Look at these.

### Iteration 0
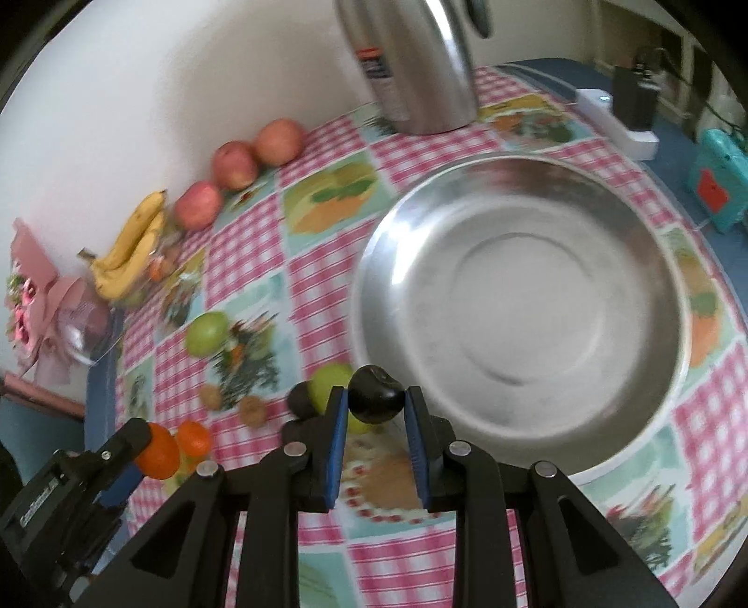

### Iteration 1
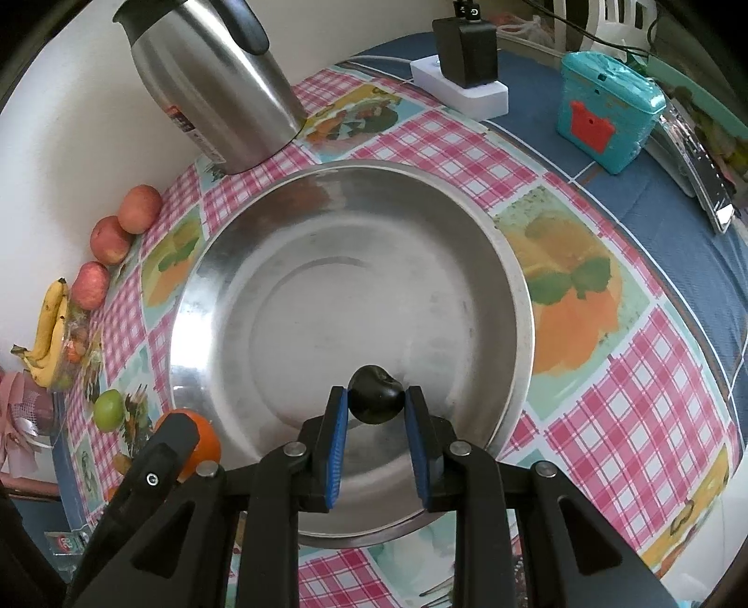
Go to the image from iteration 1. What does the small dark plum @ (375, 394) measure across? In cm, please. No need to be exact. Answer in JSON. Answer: {"result_cm": 3}
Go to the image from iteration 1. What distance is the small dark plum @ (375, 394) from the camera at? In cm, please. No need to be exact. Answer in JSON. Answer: {"result_cm": 12}
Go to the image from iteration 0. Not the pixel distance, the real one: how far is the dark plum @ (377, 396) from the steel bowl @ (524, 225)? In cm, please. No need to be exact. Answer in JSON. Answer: {"result_cm": 17}
